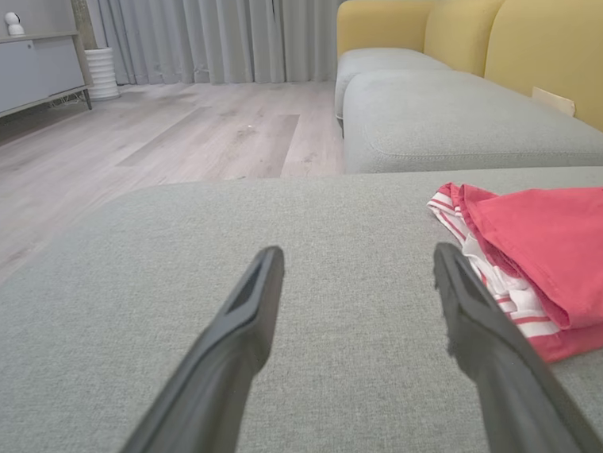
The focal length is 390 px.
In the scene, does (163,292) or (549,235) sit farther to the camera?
(163,292)

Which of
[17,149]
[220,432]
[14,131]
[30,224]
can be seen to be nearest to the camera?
[220,432]

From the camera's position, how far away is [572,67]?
947 millimetres

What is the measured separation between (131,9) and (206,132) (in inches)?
88.84

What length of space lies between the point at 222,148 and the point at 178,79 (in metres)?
2.357

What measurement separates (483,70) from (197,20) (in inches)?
114.44

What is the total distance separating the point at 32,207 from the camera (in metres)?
1.452

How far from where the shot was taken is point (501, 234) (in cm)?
29.3

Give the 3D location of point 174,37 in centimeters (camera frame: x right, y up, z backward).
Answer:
(-116.5, 175.3, -372.9)

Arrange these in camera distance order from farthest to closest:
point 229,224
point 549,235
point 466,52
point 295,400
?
point 466,52
point 229,224
point 549,235
point 295,400

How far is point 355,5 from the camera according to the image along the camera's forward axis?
8.997 feet

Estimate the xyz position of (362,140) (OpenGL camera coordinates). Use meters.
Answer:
(0.138, 0.194, -0.857)

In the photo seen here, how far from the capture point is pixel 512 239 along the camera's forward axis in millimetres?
285

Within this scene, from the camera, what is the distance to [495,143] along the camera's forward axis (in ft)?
2.347

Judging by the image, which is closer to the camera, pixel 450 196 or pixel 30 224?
pixel 450 196

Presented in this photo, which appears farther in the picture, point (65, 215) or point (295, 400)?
point (65, 215)

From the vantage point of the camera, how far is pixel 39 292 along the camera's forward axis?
0.357 meters

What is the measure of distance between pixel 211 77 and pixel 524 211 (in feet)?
12.976

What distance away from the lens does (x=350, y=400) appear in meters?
0.226

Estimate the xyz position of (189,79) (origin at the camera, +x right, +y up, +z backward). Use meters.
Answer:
(-1.078, 1.425, -3.903)

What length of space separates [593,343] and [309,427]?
18.7cm

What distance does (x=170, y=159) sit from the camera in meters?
1.835

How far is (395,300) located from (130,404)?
0.183 meters
